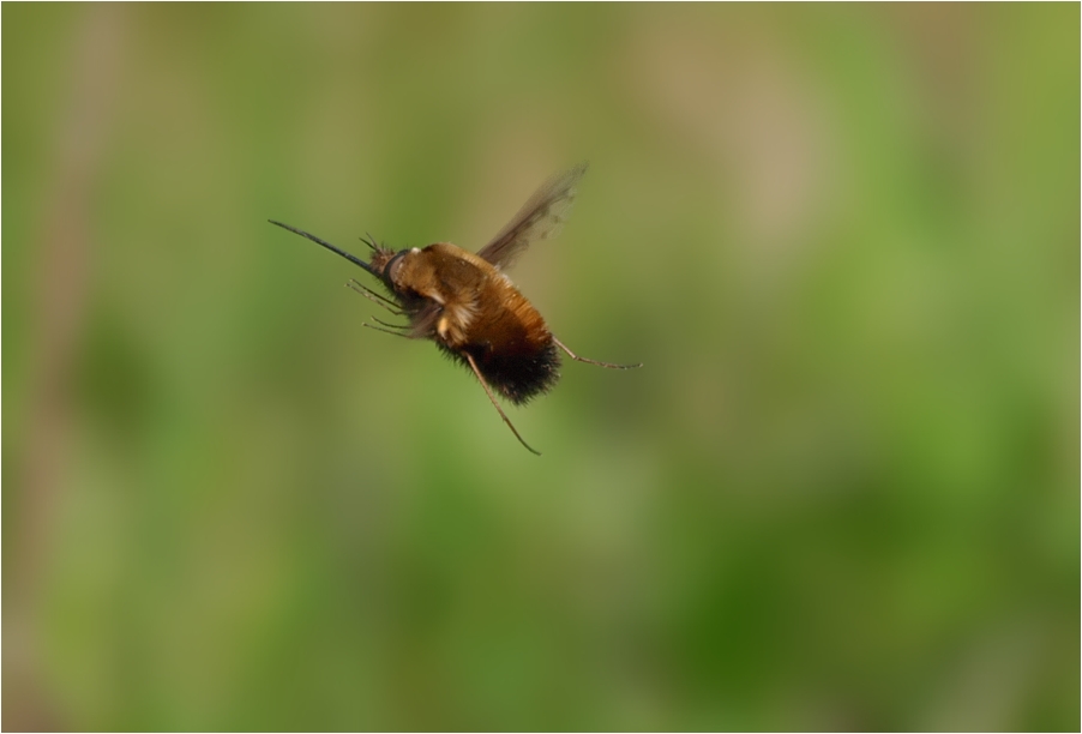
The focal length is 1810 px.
### how long is the bee fly located at (x=479, y=300)
20mm

### Camera-to-bee fly located at (x=479, y=300) range?
91mm

